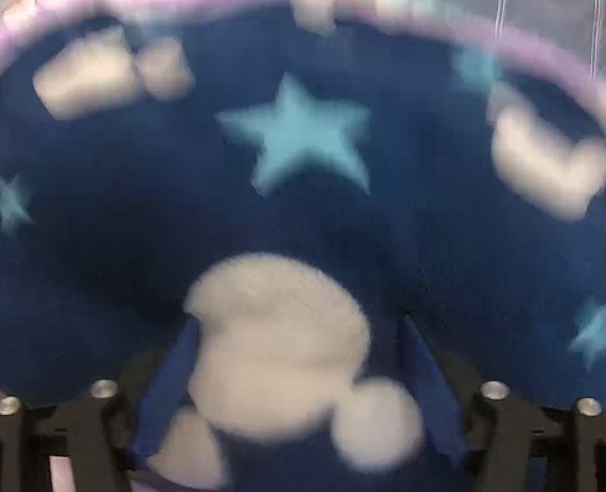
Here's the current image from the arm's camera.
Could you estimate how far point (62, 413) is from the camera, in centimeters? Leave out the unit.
6.1
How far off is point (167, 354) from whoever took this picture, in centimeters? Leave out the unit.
8.7
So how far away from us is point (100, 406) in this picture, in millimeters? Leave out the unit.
65
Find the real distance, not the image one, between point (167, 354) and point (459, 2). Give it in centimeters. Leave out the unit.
92.0
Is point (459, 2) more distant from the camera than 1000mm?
No
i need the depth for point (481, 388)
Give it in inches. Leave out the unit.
2.9
